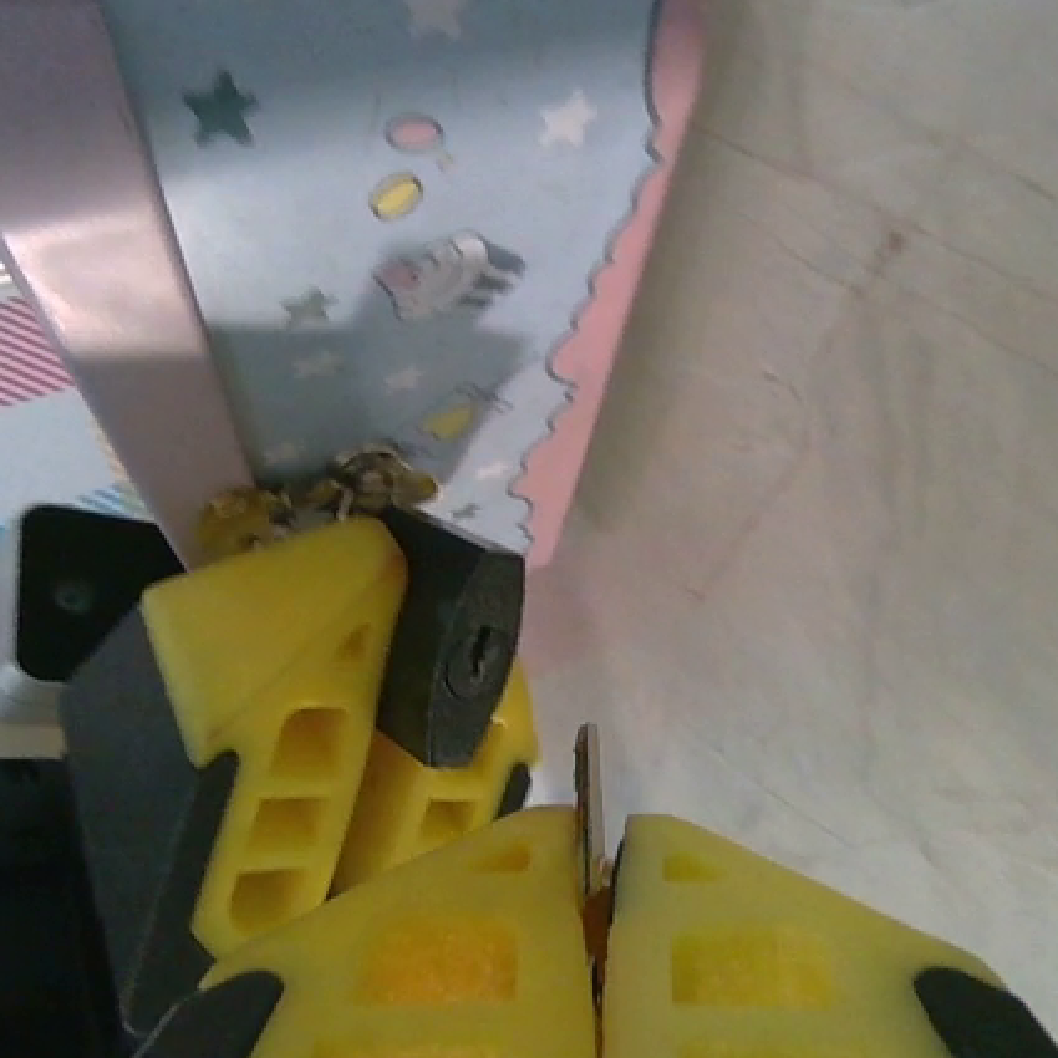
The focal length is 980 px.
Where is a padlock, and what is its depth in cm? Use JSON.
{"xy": [449, 643], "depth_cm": 13.3}
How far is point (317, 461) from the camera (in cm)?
14.5
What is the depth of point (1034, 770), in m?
0.11
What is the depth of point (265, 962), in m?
0.07
